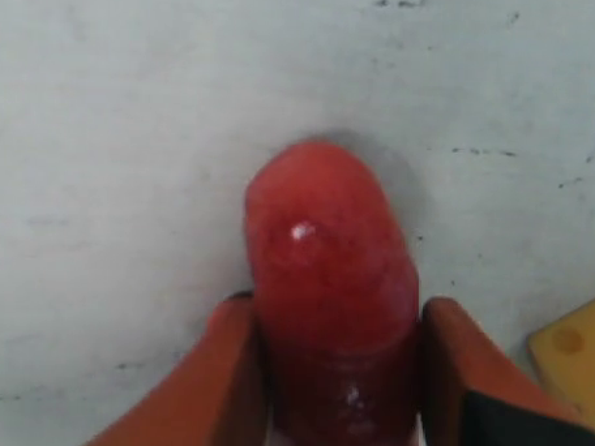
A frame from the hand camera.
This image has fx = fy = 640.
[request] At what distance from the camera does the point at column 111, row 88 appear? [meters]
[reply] around 0.094 m
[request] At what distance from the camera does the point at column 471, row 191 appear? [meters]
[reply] around 0.123 m
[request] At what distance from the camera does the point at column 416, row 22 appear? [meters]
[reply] around 0.102 m
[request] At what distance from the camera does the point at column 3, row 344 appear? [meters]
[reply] around 0.111 m
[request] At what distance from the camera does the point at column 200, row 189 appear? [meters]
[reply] around 0.107 m
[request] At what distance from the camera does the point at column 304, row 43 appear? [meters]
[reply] around 0.099 m
